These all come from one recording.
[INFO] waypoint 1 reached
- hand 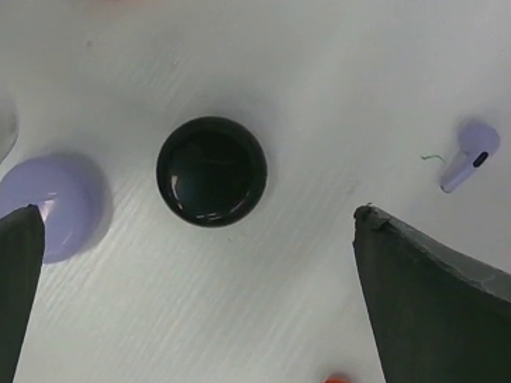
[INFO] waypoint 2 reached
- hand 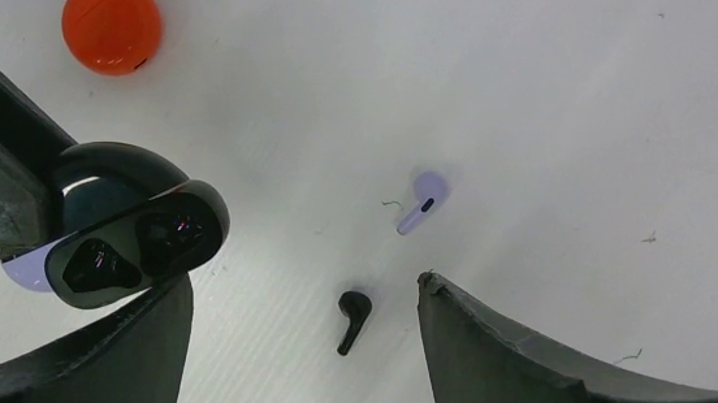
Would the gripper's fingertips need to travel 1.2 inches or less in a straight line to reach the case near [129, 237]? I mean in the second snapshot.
no
